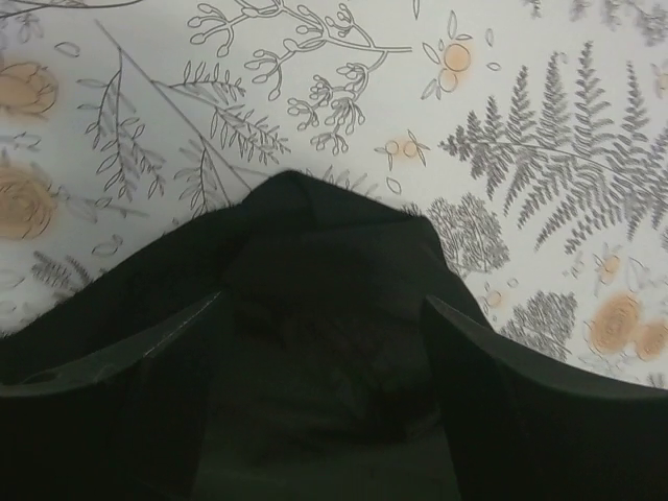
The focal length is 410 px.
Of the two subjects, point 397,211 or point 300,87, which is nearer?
point 300,87

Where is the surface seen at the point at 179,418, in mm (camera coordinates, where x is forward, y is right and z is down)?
(103, -37, 42)

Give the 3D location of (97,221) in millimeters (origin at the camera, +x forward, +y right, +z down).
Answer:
(154, -87, -12)

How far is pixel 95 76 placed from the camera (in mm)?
141

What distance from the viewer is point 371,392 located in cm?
19.8

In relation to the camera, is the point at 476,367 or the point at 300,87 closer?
the point at 476,367

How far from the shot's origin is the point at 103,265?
0.159 metres

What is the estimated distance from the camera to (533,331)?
0.233 m

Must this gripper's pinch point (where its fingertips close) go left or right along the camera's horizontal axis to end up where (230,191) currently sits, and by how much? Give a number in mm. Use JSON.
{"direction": "left", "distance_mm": 37}

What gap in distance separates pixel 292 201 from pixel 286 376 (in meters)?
0.080

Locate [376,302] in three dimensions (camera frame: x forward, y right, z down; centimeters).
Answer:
(18.2, 2.2, 2.1)

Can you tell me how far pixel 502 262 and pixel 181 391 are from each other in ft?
0.563

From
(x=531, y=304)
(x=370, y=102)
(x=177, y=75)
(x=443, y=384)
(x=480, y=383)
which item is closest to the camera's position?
(x=480, y=383)

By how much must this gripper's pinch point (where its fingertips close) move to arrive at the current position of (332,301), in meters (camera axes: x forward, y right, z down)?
(0.028, 0.004, 0.002)

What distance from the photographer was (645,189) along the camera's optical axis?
0.227 meters

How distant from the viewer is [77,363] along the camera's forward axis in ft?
0.277

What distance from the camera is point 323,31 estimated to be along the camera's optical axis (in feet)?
0.518

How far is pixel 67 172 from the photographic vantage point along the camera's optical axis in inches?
5.79

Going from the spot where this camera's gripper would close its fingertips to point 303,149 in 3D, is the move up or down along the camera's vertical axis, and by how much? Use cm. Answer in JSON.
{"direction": "up", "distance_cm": 6.1}

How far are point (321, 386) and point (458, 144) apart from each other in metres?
0.129

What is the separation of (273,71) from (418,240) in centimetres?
9.3

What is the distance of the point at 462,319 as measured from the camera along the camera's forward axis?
0.114 meters

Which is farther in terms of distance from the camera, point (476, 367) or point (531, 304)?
point (531, 304)

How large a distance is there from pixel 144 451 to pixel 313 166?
0.121 meters

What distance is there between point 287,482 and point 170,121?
17.3cm

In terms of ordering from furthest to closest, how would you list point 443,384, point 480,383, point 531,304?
point 531,304 → point 443,384 → point 480,383

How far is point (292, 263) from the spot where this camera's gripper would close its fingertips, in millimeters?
28
